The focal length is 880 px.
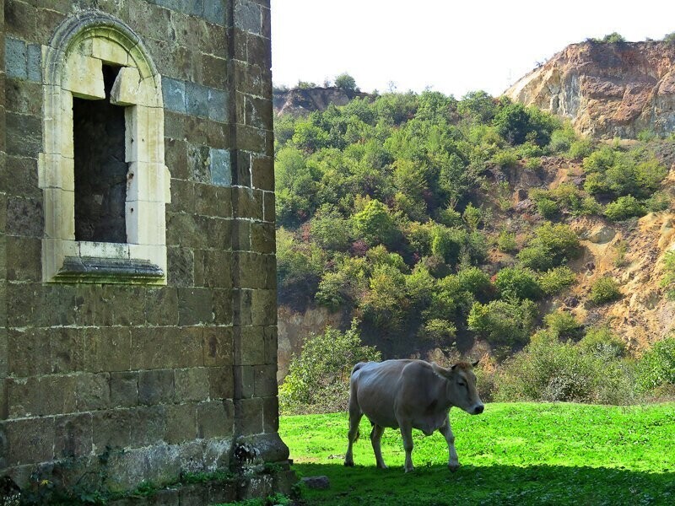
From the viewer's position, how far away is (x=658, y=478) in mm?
10617

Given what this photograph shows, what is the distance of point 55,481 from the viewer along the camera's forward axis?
27.3 feet

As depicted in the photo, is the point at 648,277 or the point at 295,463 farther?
the point at 648,277

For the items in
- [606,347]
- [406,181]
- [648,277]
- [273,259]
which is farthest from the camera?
[406,181]

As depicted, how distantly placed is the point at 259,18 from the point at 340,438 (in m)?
9.30

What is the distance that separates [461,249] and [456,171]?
28.7 feet

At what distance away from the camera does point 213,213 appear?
1030 cm

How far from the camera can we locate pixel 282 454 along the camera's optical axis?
10.7m

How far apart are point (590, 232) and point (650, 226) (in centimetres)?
365

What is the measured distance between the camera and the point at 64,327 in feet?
28.0

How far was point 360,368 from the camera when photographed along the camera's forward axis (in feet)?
51.1

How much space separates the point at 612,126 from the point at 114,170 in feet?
208

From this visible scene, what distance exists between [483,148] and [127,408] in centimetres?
5927

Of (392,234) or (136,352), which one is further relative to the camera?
(392,234)

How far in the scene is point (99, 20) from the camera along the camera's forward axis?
906 centimetres

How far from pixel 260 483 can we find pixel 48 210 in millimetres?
4072

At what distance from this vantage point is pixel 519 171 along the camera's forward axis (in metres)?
63.4

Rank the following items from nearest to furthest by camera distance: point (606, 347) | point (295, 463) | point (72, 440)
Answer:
1. point (72, 440)
2. point (295, 463)
3. point (606, 347)

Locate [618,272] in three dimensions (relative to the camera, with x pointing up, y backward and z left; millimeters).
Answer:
(-1166, -52000, -16501)

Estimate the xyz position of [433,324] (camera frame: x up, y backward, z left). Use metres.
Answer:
(-4.06, -50.38, -5.46)

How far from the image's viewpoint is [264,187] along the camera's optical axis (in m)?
10.9

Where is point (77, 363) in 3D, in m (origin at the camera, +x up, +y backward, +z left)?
(-1.08, -8.61, 2.53)

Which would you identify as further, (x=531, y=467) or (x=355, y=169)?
(x=355, y=169)
